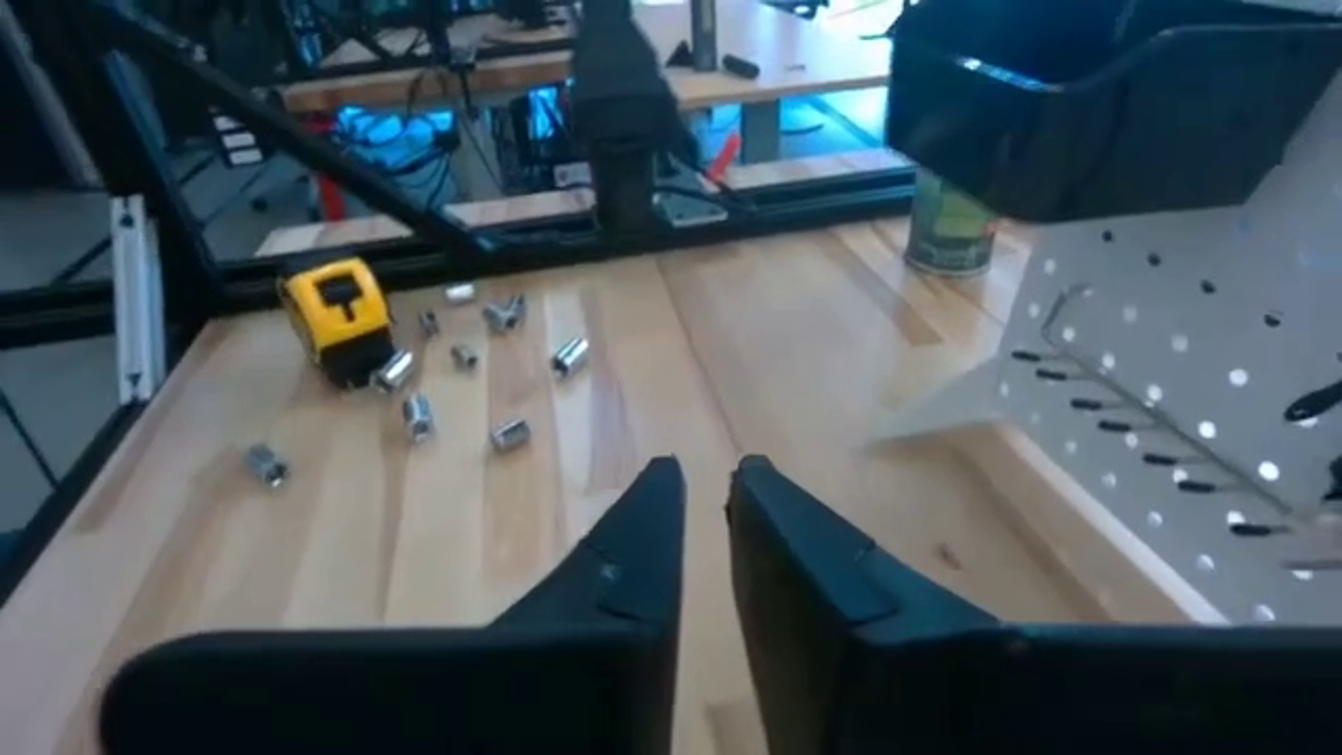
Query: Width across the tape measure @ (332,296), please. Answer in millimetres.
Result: About 60 millimetres, judging by the image.
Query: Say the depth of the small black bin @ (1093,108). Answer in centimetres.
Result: Somewhere near 18.2 centimetres.
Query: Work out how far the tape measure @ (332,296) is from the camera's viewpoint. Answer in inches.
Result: Approximately 17.2 inches.
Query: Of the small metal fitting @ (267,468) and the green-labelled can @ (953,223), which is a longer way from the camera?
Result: Looks like the green-labelled can.
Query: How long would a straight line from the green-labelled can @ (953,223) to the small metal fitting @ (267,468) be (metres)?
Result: Around 0.486 metres.
